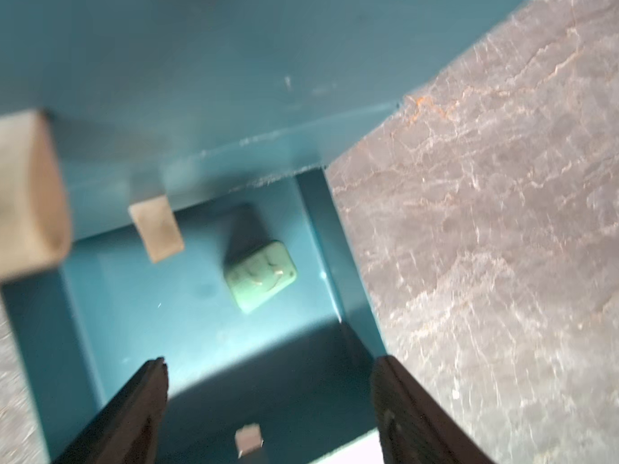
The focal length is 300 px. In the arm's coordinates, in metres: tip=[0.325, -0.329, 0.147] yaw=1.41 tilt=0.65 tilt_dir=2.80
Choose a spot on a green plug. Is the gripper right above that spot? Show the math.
Green plug: pixel (261, 276)
Going straight down, the gripper lands at: (250, 316)
Error right in the picture ~ 0.007 m
Error up in the picture ~ 0.021 m
Picture right, in the arm's axes = (cos(yaw), sin(yaw)) = (cos(1.41), sin(1.41)) = (0.160, 0.987)
Picture up, in the arm's axes = (-sin(yaw), cos(yaw)) = (-0.987, 0.160)
Move = error right * picture right + error up * picture up = 0.007 * (0.160, 0.987) + 0.021 * (-0.987, 0.160) = (-0.020, 0.010) m
New position = tip + move = (0.325, -0.329) + (-0.020, 0.010) = (0.305, -0.319) m
Distance to move = sqrt((-0.020)**2 + 0.010**2) = 0.022 m
Lined up (within 0.02 m)? 0.022 >= 0.02, so no
